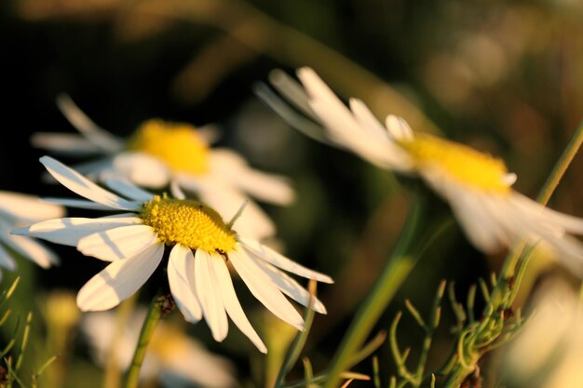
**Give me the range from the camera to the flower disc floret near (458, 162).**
158 mm

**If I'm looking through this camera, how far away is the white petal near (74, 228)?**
149 mm

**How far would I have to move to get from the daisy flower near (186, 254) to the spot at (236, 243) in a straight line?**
10 mm

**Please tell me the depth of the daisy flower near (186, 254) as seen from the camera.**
154 mm

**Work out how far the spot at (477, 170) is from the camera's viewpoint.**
159 mm

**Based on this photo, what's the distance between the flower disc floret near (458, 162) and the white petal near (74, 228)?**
45 mm

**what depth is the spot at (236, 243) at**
163 mm

